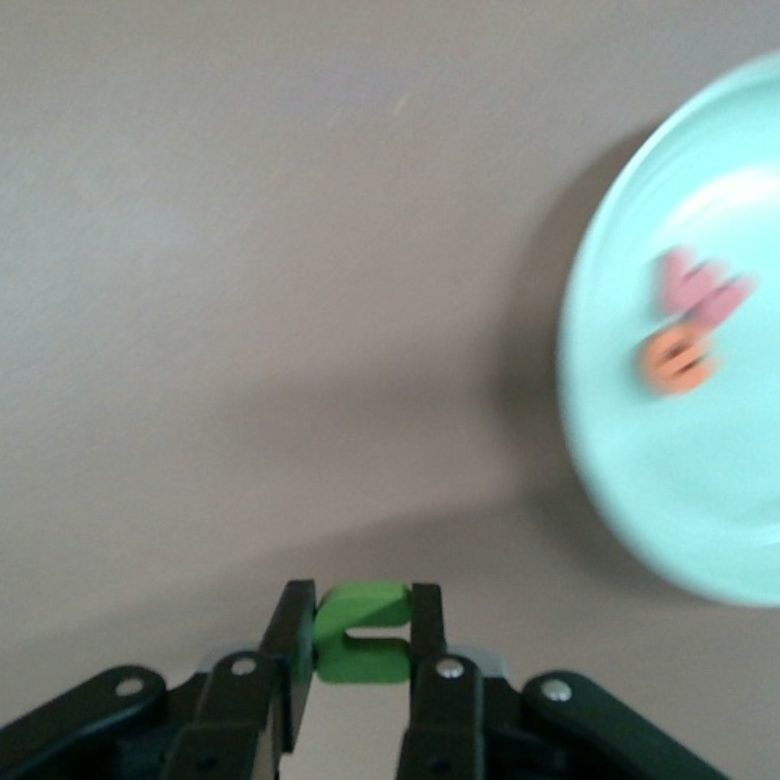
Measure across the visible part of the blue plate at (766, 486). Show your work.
True size ≈ 19.3 cm
Opposite edges: (741, 69), (741, 602)
Size in pixels = 602 − 69 = 533 px
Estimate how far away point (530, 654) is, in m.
0.252
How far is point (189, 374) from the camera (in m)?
0.219
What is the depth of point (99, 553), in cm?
22.1
